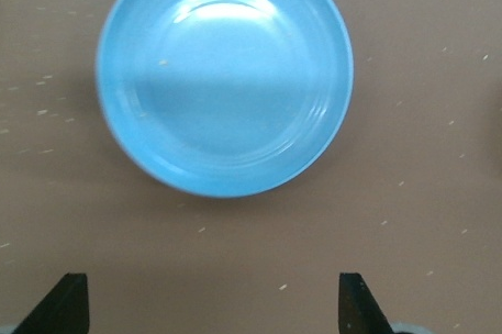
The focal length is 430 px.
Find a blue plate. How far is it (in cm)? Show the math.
Pixel: (224, 56)
Edge pixels: (99, 95), (349, 45)
Apparent span = √((349 - 99)² + (95 - 45)²) = 255 px
Actual span ≈ 19.7 cm
Distance = focal length · actual span / apparent span = 430 · 19.7 / 255 = 33.2 cm
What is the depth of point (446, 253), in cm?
41.8
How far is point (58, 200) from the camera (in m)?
0.37
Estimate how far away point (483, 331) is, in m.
0.45
